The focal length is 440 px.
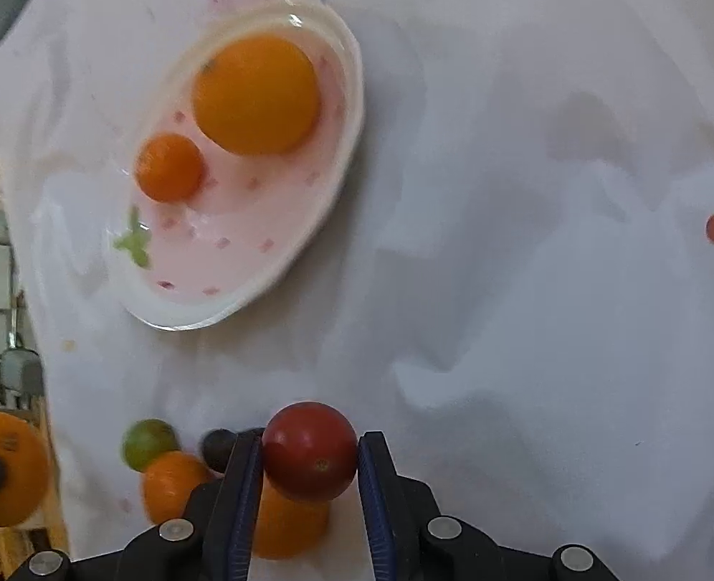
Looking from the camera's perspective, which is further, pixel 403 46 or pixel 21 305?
pixel 21 305

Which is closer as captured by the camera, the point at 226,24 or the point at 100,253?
the point at 226,24

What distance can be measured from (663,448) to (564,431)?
0.101 ft

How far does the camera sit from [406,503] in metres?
0.087

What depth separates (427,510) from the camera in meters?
0.087

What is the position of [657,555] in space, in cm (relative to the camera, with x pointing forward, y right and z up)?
(8.0, 8.2, -6.5)

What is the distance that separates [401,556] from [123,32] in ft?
1.599

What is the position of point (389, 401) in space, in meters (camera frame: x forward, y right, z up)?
(0.154, 0.012, -0.039)

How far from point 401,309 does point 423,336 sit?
13 mm

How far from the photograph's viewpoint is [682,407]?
94 mm

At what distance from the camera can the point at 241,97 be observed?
18.1 cm

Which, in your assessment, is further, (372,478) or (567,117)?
(567,117)

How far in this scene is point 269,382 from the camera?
0.193m

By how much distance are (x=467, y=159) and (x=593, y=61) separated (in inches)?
2.50

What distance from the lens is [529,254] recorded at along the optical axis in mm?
136

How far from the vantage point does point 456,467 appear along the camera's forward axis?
0.426 ft

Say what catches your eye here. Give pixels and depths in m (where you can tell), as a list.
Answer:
- dark fruit [219, 446]
- red tomato [310, 450]: 0.109 m
- white cloth [613, 360]: 0.112 m
- green fruit [148, 444]: 0.206 m

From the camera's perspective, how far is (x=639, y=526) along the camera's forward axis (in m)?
0.086
